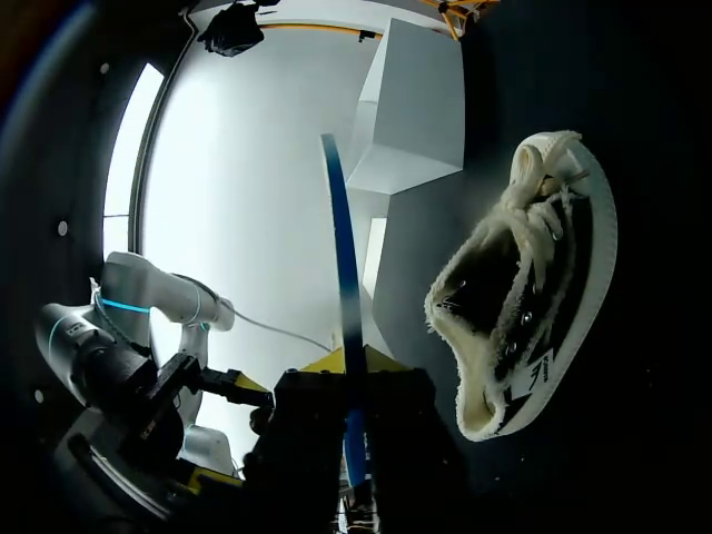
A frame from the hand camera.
- From this vantage point, how far off is the point at column 241, row 260? Reply in plain English.
- Looks like 1.44 m.
- what's the real distance the point at column 226, row 290 to the point at column 288, row 317
Reply in plain English.
- Roughly 0.49 m.
- How do the point at column 354, row 149 and the point at column 226, row 290 compare, which is closer to the camera? Reply in plain English.
- That's the point at column 354, row 149.
- Estimate, in the real 3D scene, the distance from the point at column 286, row 193 to the point at column 354, row 149. Reply in plain English.
- Estimated: 0.92 m.
- Find the distance between the point at column 288, row 317 and the camera. Reply in plain English.
- Roughly 1.58 m from the viewpoint.
- Give me the range from the camera to the point at column 275, row 134. Reply in plain English.
- 1.30 m.
- depth of the point at column 383, row 220
Reply in plain English.
- Roughly 1.28 m from the viewpoint.
- In this image, is the point at column 286, row 193 over 2.5 m away from the camera?
- nope
